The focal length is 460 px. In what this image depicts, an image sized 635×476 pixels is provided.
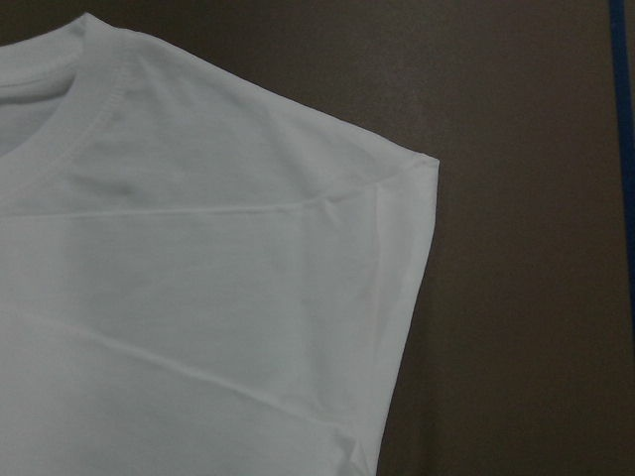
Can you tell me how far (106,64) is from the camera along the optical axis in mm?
258

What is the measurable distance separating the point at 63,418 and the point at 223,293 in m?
0.095

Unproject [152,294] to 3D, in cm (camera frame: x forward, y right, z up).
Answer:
(23.3, -8.5, -2.9)

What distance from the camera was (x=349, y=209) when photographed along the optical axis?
0.250 m

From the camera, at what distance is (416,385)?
234 mm

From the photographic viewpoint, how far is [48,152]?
0.806ft

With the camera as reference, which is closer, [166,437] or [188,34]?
[166,437]

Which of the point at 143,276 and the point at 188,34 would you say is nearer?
the point at 143,276

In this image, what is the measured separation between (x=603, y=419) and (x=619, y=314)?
2.22 inches

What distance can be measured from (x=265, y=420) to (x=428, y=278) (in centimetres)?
11.1

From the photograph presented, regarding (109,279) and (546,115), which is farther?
(546,115)

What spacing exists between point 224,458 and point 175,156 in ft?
0.515

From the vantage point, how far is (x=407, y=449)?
0.227m

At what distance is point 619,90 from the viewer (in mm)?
279

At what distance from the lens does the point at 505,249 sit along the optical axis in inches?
9.96

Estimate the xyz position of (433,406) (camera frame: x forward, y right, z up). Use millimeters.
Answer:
(233, 58, -86)

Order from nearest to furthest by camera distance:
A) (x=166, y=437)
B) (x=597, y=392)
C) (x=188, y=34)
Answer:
(x=166, y=437), (x=597, y=392), (x=188, y=34)

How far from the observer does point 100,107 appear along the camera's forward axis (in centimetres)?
25.3

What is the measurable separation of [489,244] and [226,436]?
0.556 ft

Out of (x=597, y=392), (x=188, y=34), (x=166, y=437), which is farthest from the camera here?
(x=188, y=34)

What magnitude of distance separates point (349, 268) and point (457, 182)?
80 mm

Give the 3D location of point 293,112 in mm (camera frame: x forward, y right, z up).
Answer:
(261, -15, 70)

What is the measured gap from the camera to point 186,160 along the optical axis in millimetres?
250
